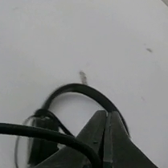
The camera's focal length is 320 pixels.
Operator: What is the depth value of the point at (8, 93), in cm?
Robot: Around 48.6 cm.
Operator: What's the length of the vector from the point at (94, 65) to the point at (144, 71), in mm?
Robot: Around 101 mm.
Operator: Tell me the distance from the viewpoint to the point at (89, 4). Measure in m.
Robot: Around 0.632 m.
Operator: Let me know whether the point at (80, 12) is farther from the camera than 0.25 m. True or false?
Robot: True.
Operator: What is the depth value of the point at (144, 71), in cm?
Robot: Around 59.3 cm.
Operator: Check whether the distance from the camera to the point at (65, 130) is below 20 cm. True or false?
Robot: False.
